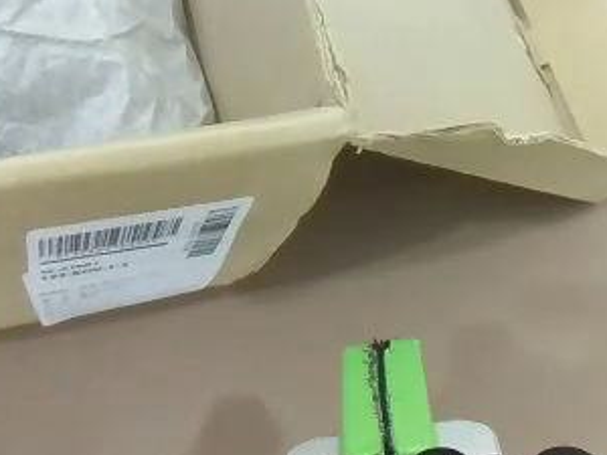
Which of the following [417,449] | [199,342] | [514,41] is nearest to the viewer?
[417,449]

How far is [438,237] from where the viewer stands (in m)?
0.281

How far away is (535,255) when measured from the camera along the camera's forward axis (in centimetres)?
29.4

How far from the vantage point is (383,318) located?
26.1 cm

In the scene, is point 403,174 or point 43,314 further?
point 403,174

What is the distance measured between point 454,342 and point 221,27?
14.4 centimetres

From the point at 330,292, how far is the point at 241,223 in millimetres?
98

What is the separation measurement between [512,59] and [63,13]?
0.184 metres

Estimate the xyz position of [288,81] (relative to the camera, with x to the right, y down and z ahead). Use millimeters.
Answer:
(-4, -34, 167)

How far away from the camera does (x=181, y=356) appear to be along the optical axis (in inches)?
9.17

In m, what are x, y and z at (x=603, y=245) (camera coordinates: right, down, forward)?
(0.134, 0.009, 0.308)

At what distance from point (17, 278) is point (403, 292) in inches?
5.92

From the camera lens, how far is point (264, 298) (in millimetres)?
249

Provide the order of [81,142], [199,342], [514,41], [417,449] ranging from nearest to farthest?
[417,449] → [81,142] → [199,342] → [514,41]

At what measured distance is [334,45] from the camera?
15.2 cm

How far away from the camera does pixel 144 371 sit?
0.228 metres

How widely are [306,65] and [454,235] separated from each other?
14.5 centimetres

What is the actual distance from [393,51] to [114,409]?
137 millimetres

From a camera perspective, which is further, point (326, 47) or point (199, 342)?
point (199, 342)

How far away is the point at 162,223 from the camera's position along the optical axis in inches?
5.97

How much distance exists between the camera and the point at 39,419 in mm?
212

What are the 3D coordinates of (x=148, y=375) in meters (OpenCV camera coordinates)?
(-0.050, 0.047, 0.228)
